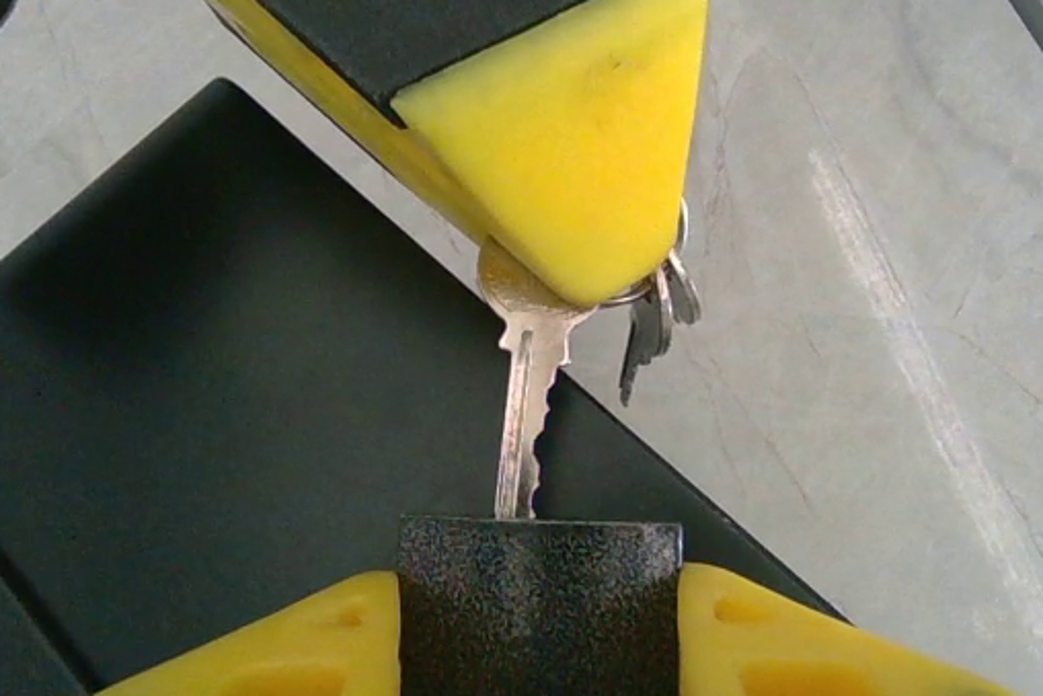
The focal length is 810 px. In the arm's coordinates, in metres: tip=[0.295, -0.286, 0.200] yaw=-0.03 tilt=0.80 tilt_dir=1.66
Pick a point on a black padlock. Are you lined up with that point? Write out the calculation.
Black padlock: pixel (538, 643)
Spot straight below the gripper: (541, 621)
Gap right in the image: about 0.000 m
Gap up in the image: about -0.001 m
Image right, in the arm's axes = (cos(yaw), sin(yaw)) = (cos(-0.03), sin(-0.03)) = (1.000, -0.030)
Image up, in the arm's axes = (-sin(yaw), cos(yaw)) = (0.030, 1.000)
Move = gap right * image right + gap up * image up = 0.000 * (1.000, -0.030) + (-0.001) * (0.030, 1.000) = (0.000, -0.001) m
New position = tip + move = (0.295, -0.286) + (0.000, -0.001) = (0.295, -0.287) m
Length of the move = sqrt(0.000^2 + (-0.001)^2) = 0.001 m
Lined up (within 0.02 m)? 0.001 < 0.02, so yes
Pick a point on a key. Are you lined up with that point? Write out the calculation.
Key: pixel (522, 417)
Spot straight below the gripper: (541, 621)
Gap right in the image: about -0.003 m
Gap up in the image: about 0.024 m
Image right, in the arm's axes = (cos(yaw), sin(yaw)) = (cos(-0.03), sin(-0.03)) = (1.000, -0.030)
Image up, in the arm's axes = (-sin(yaw), cos(yaw)) = (0.030, 1.000)
Move = gap right * image right + gap up * image up = -0.003 * (1.000, -0.030) + 0.024 * (0.030, 1.000) = (-0.002, 0.024) m
New position = tip + move = (0.295, -0.286) + (-0.002, 0.024) = (0.293, -0.262) m
Length of the move = sqrt((-0.002)^2 + 0.024^2) = 0.024 m
Lined up (within 0.02 m)? 0.024 >= 0.02, so no
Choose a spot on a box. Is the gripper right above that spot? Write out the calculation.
Box: pixel (198, 356)
Spot straight below the gripper: (541, 621)
Gap right in the image: about -0.051 m
Gap up in the image: about 0.036 m
Image right, in the arm's axes = (cos(yaw), sin(yaw)) = (cos(-0.03), sin(-0.03)) = (1.000, -0.030)
Image up, in the arm's axes = (-sin(yaw), cos(yaw)) = (0.030, 1.000)
Move = gap right * image right + gap up * image up = -0.051 * (1.000, -0.030) + 0.036 * (0.030, 1.000) = (-0.050, 0.038) m
New position = tip + move = (0.295, -0.286) + (-0.050, 0.038) = (0.245, -0.248) m
Length of the move = sqrt((-0.050)^2 + 0.038^2) = 0.063 m
Lined up (within 0.02 m)? 0.063 >= 0.02, so no
